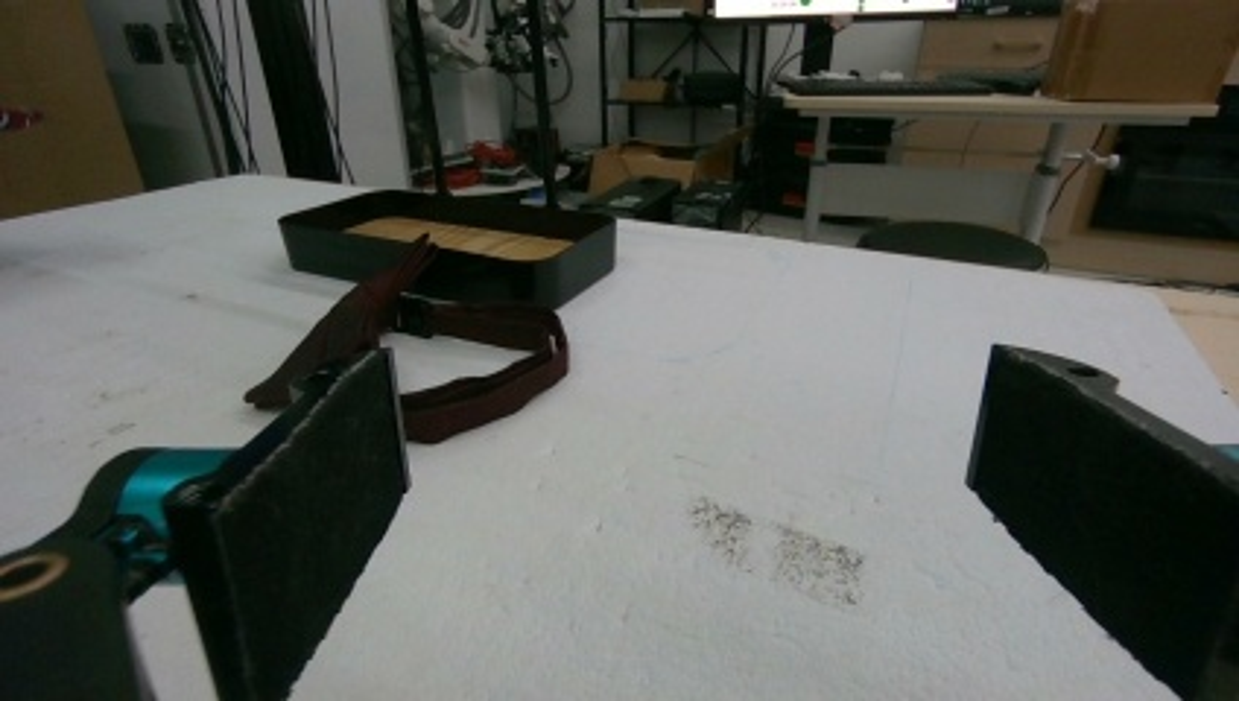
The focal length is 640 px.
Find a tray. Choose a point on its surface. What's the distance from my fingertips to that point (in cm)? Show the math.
Where the fingertips would meet: at (669, 386), depth: about 11.2 cm
Tray: at (492, 258), depth: about 32.1 cm
Forward = object depth - fingertip depth = 32.1 - 11.2 = 20.9 cm
Right of the fingertips: about -7.3 cm
Down from the fingertips: about -5.2 cm
Straight-line distance = sqrt(forward^2 + right^2 + down^2) = sqrt(20.9^2 + (-7.3)^2 + (-5.2)^2) = 22.7 cm
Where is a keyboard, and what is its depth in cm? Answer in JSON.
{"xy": [810, 86], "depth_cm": 143.5}
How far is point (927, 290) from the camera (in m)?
0.355
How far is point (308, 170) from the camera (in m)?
1.420
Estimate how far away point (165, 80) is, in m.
1.852
